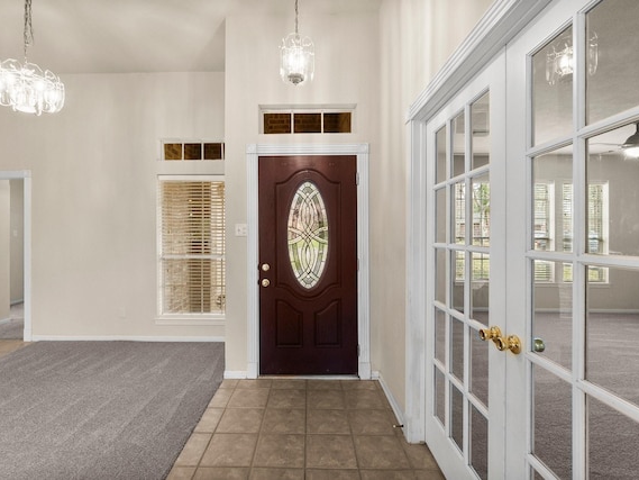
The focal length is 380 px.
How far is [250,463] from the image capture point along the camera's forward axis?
2137mm

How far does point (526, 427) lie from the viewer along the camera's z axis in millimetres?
1302

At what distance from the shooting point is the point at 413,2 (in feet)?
7.65

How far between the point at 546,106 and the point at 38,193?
17.4ft

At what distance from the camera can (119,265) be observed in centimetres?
458

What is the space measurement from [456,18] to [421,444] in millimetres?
2308

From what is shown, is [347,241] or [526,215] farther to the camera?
[347,241]

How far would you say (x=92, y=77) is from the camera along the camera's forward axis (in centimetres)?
455

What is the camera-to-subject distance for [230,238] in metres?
3.40

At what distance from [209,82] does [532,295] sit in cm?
436

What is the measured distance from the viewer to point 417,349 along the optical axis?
2330mm

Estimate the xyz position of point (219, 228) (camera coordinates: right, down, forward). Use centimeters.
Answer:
(-122, -14, 464)

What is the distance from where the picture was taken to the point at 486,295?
1.60m

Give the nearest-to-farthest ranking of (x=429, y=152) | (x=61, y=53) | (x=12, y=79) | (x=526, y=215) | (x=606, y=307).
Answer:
(x=606, y=307) < (x=526, y=215) < (x=429, y=152) < (x=12, y=79) < (x=61, y=53)

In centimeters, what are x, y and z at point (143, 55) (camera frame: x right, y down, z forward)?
(-191, -199, 411)

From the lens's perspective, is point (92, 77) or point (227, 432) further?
point (92, 77)

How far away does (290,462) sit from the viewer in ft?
7.07

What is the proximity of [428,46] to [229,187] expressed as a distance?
78.4 inches

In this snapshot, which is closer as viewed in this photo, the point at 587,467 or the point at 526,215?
the point at 587,467

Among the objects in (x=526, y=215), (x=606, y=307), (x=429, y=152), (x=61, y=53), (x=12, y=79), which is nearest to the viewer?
(x=606, y=307)

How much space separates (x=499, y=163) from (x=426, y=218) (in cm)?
82

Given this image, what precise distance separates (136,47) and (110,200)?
1.75m

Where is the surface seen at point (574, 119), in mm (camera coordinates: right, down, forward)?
(690, -326, 1053)
